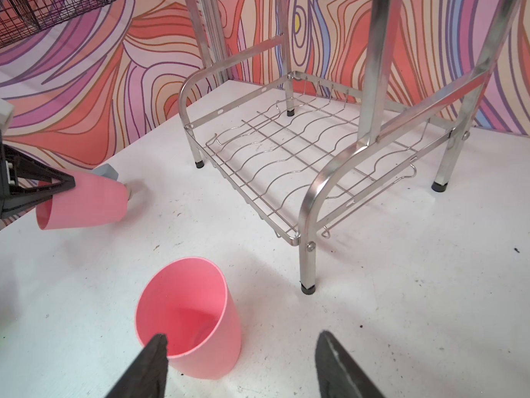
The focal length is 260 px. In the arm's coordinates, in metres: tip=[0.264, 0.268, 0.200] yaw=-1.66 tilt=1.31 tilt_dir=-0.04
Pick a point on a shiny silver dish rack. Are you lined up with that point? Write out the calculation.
Shiny silver dish rack: pixel (317, 183)
Where the gripper would land, going straight down: below the picture
Offset right in the picture ≈ 0.061 m
Offset up in the picture ≈ 0.129 m
Picture right, in the arm's axes = (cos(yaw), sin(yaw)) = (cos(-1.66), sin(-1.66)) = (-0.089, -0.996)
Picture up, in the arm's axes = (-sin(yaw), cos(yaw)) = (0.996, -0.089)
Move = offset right · picture right + offset up · picture up = 0.061 · (-0.089, -0.996) + 0.129 · (0.996, -0.089) = (0.123, -0.072) m
Target = tip + move = (0.264, 0.268) + (0.123, -0.072) = (0.387, 0.196) m
Distance to move = √(0.123² + (-0.072)²) = 0.143 m
Lined up (within 0.02 m)? 0.143 ≥ 0.02, so no
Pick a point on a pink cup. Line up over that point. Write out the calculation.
Pink cup: pixel (89, 205)
Where the gripper would land, going straight down: below the picture
Offset right in the picture ≈ -0.226 m
Offset up in the picture ≈ 0.226 m
Picture right, in the arm's axes = (cos(yaw), sin(yaw)) = (cos(-1.66), sin(-1.66)) = (-0.089, -0.996)
Picture up, in the arm's axes = (-sin(yaw), cos(yaw)) = (0.996, -0.089)
Move = offset right · picture right + offset up · picture up = -0.226 · (-0.089, -0.996) + 0.226 · (0.996, -0.089) = (0.245, 0.205) m
Target = tip + move = (0.264, 0.268) + (0.245, 0.205) = (0.509, 0.473) m
Distance to move = √(0.245² + 0.205²) = 0.319 m
Already lined up (within 0.02 m)? 0.319 ≥ 0.02, so no
